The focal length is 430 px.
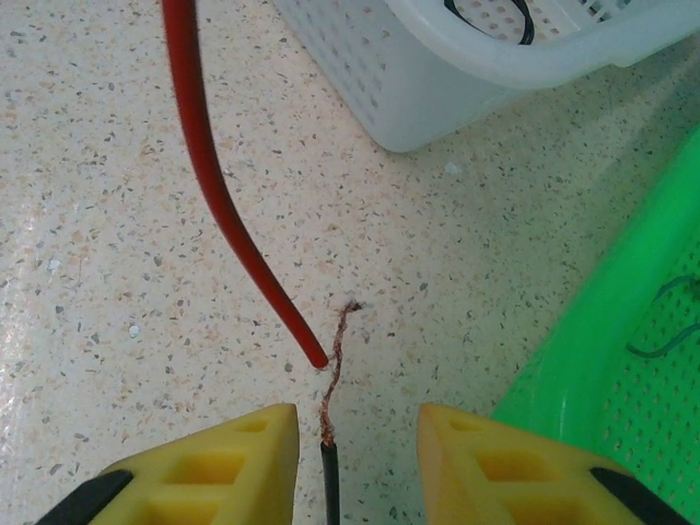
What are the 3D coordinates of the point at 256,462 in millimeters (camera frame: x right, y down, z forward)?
(-15, 31, 67)

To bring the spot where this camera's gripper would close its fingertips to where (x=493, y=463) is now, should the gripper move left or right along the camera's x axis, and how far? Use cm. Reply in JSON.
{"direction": "right", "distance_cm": 2.3}

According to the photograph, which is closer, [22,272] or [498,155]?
[22,272]

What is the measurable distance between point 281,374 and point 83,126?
0.464 ft

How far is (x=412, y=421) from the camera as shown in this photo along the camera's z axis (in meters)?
0.18

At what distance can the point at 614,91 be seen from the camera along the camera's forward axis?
0.969 feet

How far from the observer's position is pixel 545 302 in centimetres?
22.1

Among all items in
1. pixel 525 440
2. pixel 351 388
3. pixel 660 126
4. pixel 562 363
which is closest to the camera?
pixel 525 440

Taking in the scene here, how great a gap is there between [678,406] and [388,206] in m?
0.18

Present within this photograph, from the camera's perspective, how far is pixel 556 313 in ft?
0.72

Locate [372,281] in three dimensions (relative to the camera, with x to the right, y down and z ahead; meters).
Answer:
(0.010, 0.007, 0.200)

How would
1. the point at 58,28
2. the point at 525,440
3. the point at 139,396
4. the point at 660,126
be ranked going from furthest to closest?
the point at 660,126, the point at 58,28, the point at 139,396, the point at 525,440

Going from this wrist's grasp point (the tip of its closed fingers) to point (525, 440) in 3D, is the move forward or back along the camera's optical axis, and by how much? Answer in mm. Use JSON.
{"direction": "back", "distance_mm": 20}

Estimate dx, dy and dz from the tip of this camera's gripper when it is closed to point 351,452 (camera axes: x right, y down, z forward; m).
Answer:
(-0.001, 0.040, 0.080)

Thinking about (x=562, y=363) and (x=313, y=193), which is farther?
(x=313, y=193)

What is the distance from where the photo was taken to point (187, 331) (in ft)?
0.56

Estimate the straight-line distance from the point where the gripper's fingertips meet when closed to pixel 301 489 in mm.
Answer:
90

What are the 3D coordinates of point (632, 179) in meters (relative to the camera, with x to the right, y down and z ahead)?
(0.179, -0.055, 0.270)

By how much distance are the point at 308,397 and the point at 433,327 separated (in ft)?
0.22

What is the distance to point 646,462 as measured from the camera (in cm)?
20.0

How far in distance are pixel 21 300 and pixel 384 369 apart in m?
0.15

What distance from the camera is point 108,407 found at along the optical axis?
15.6 centimetres

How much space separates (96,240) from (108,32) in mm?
111

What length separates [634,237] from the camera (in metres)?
0.12

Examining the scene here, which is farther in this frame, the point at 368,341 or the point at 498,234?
the point at 498,234

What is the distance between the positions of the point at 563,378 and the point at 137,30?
9.56 inches

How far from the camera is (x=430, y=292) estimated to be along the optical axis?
0.21 m
